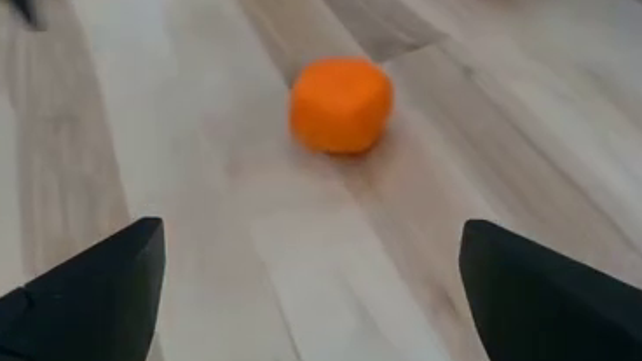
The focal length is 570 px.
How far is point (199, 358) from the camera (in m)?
0.191
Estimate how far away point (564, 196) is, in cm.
21.1
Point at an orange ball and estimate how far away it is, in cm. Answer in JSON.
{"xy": [341, 105], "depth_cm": 21.8}
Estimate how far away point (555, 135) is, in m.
0.230
